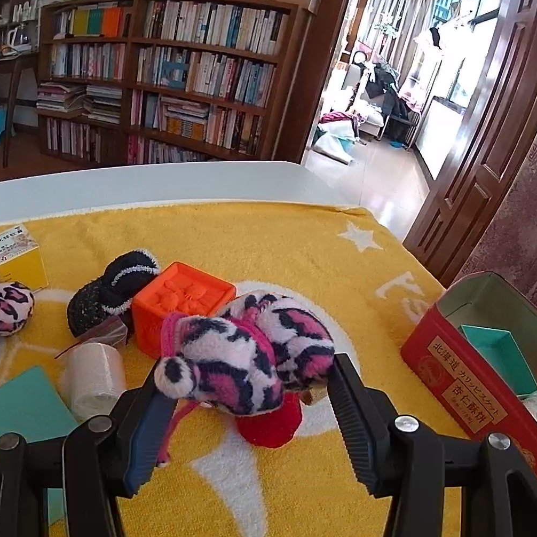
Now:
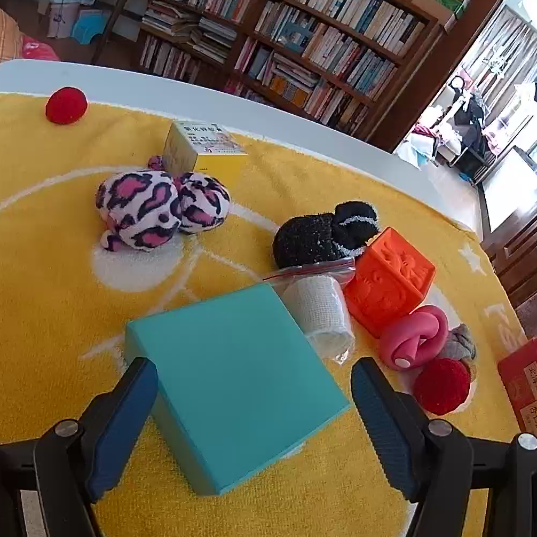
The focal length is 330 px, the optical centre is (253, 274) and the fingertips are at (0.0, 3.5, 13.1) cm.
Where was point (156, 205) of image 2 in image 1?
out of view
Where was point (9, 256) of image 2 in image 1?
out of view
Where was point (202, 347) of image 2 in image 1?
out of view
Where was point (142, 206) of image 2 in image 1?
out of view
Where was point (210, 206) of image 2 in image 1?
[6, 316]
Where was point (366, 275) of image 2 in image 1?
[148, 323]
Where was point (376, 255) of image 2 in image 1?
[141, 304]
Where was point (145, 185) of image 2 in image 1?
out of view
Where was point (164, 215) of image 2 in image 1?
out of view
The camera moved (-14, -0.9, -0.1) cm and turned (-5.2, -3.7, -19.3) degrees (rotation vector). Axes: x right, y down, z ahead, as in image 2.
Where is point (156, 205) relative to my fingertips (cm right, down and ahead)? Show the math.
Same point in image 1: out of view, so can't triangulate
Depth ≈ 17.4 cm
Right of the camera ≈ -5.4 cm
Down from the camera ≈ -3.9 cm
From the fingertips = (right, down, depth) − fingertips = (-5.4, -3.9, 17.4) − (0.0, 3.5, 13.1) = (-5.4, -7.4, 4.3) cm
Would closing now pinch that exact spot? no
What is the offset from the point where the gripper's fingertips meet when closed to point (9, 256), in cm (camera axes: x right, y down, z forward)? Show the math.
Same point in image 1: out of view, so can't triangulate
Depth ≈ 15.6 cm
Right of the camera ≈ -14.5 cm
Down from the camera ≈ -1.1 cm
From the fingertips = (right, down, depth) − fingertips = (-14.5, -1.1, 15.6) − (0.0, 3.5, 13.1) = (-14.5, -4.6, 2.5) cm
Would closing now pinch that exact spot? no
